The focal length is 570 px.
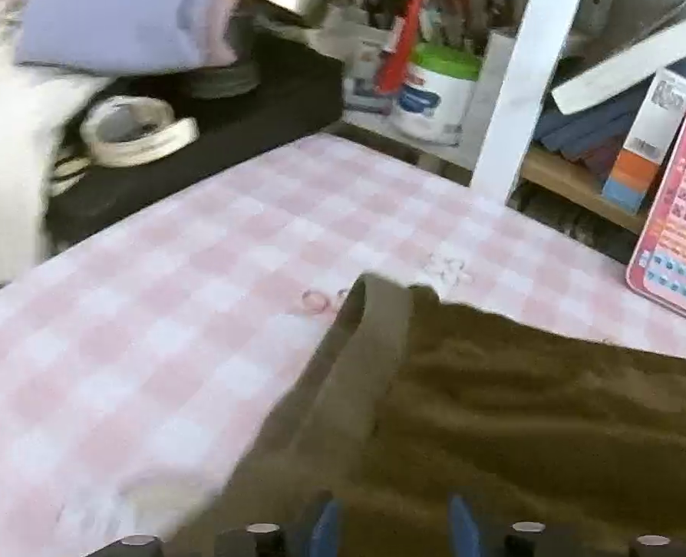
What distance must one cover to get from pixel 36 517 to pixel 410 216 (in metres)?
0.36

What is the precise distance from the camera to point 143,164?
0.42 meters

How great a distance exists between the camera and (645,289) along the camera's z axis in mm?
452

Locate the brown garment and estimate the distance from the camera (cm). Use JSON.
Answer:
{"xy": [591, 449], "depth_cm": 25.9}

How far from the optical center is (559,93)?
457mm

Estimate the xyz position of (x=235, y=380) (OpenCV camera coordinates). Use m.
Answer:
(-0.057, 0.053, 0.296)

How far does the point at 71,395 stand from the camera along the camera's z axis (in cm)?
26.8

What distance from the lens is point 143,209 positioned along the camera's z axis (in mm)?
427

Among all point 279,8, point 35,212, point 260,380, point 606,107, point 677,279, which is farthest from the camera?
point 279,8

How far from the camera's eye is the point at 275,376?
0.30m

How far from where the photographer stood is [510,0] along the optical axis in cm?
62.6

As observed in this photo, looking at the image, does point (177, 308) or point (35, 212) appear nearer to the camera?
point (177, 308)

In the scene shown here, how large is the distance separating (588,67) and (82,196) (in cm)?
43.2

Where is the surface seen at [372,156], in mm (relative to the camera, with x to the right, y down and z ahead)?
(28, -124, 575)

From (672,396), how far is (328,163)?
362mm

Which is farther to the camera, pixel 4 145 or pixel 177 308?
pixel 4 145

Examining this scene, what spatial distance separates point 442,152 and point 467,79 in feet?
0.29

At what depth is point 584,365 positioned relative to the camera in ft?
1.07
